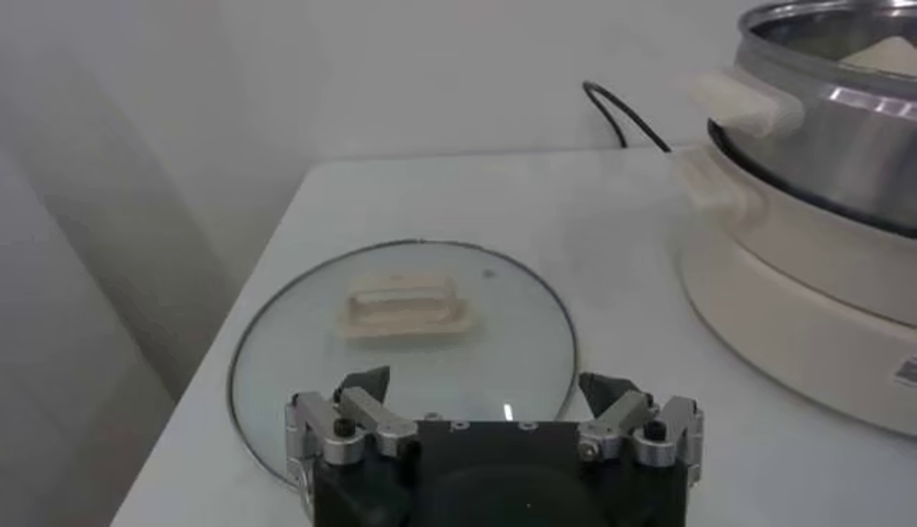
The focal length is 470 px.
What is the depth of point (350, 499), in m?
0.13
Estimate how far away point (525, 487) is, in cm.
12.9
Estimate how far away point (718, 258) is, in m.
0.37
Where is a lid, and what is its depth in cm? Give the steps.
Location: (437, 310)
Edges: (229, 388), (565, 308)
Span in pixels = sqrt((565 - 229)^2 + (388 - 308)^2) = 345 px
Physical span ≈ 28.5 cm
Depth = focal length * physical span / span in pixels = 470 * 28.5 / 345 = 38.8 cm
